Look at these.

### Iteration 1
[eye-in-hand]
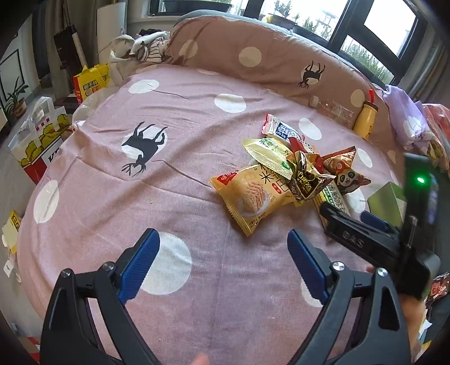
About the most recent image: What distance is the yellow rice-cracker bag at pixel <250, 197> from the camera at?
200 mm

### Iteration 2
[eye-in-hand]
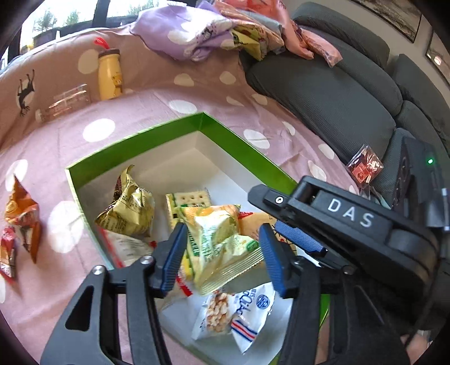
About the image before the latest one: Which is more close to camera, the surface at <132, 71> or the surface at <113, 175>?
the surface at <113, 175>
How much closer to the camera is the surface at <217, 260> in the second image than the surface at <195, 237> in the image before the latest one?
50 mm
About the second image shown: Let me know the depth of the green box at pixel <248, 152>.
224 mm
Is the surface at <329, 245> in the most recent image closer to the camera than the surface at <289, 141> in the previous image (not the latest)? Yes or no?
yes
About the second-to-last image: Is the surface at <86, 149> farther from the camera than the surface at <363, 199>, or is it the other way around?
the surface at <363, 199>
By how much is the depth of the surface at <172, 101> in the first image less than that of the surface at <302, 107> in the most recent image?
259 mm
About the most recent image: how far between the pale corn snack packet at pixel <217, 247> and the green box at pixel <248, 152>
132 mm
